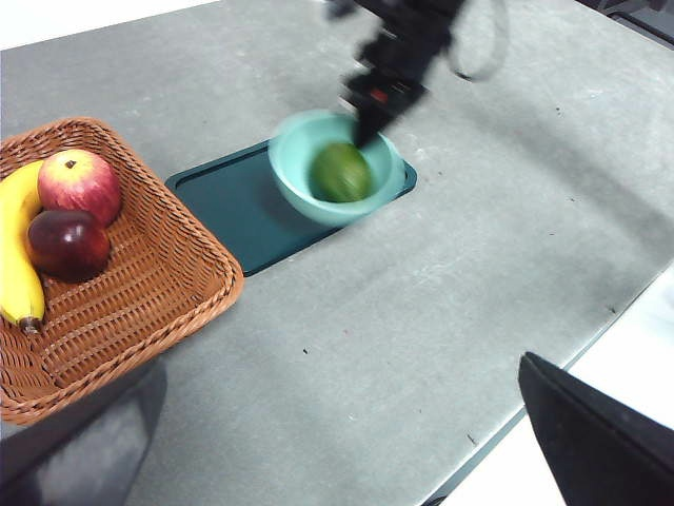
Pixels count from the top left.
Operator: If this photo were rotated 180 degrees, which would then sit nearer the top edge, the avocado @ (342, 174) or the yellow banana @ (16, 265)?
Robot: The yellow banana.
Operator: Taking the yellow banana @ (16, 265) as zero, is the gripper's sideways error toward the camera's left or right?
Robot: Right.
